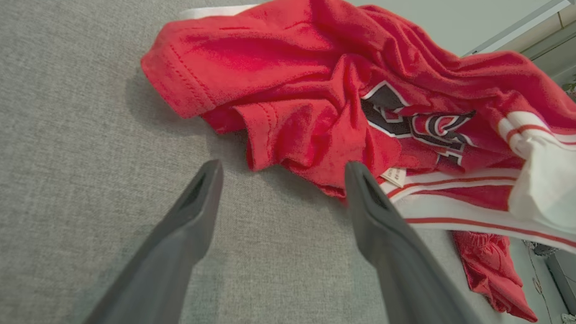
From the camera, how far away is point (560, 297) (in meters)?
2.737

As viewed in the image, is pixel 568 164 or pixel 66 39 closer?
pixel 66 39

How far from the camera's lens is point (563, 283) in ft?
9.106

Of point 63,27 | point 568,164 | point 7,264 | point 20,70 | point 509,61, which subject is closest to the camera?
point 7,264

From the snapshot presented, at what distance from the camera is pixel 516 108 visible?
0.574 feet

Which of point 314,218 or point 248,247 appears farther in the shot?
point 314,218

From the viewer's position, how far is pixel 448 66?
186 mm

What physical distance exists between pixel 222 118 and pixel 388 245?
4.49 inches

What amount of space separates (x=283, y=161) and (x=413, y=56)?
0.100m

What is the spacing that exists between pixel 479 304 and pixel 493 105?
289 mm

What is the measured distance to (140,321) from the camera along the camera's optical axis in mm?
57

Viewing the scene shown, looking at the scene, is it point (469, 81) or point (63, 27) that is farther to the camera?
point (469, 81)

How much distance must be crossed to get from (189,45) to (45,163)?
7.7 centimetres

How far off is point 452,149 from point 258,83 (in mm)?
140

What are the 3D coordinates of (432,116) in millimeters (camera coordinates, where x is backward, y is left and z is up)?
(-202, -95, 30)

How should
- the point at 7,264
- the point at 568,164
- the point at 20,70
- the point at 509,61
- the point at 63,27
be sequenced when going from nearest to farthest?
1. the point at 7,264
2. the point at 20,70
3. the point at 63,27
4. the point at 568,164
5. the point at 509,61

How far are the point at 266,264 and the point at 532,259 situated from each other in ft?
11.582

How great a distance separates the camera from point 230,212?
0.159 metres

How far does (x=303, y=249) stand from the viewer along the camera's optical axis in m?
0.187

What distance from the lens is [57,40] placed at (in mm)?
129

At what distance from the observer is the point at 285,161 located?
176mm

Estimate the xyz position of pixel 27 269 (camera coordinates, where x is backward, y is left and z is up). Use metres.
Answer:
(-0.094, 0.087, -0.036)

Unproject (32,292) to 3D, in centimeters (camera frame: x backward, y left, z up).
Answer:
(-9.3, 8.4, -4.3)
